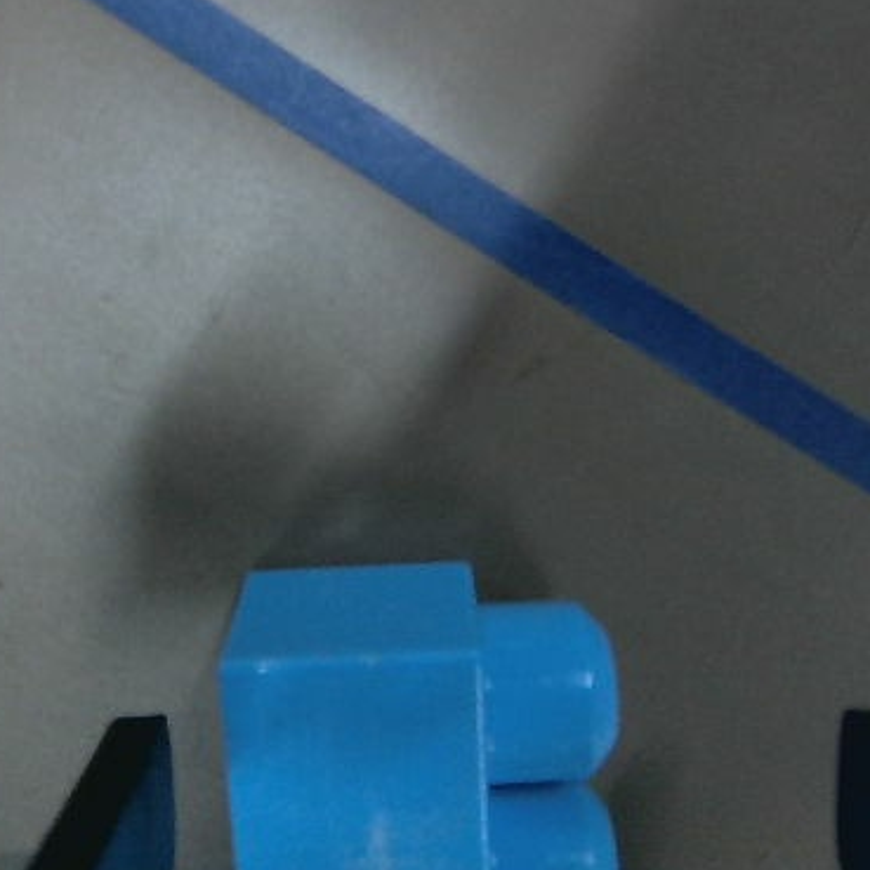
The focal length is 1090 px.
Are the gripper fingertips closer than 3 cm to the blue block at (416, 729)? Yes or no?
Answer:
Yes.
